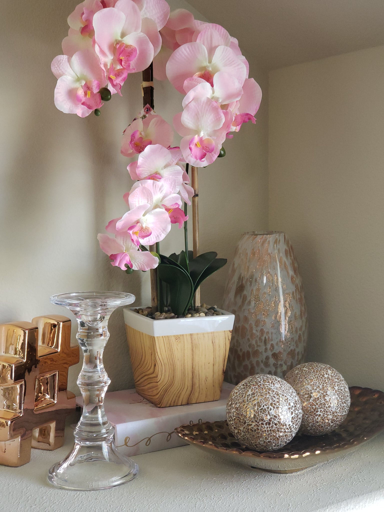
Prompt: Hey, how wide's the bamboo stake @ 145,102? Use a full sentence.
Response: The real width of the bamboo stake @ 145,102 is roughly 0.8 cm.

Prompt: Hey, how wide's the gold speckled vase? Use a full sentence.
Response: The real width of the gold speckled vase is roughly 11.6 cm.

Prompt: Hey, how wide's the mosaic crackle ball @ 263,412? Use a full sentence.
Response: The real width of the mosaic crackle ball @ 263,412 is roughly 8.5 cm.

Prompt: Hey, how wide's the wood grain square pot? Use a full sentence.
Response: The real width of the wood grain square pot is roughly 12.6 cm.

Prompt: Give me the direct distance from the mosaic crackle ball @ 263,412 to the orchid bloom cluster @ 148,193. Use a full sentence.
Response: Measured point to point, the mosaic crackle ball @ 263,412 and the orchid bloom cluster @ 148,193 are 28.5 cm apart.

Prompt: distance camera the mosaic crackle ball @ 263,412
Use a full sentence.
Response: In this image, the depth of the mosaic crackle ball @ 263,412 is roughly 84.4 cm.

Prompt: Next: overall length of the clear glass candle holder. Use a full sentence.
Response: The estimated length of the clear glass candle holder is 22.5 cm.

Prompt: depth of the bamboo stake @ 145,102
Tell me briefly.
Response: The depth of the bamboo stake @ 145,102 is 101.5 cm.

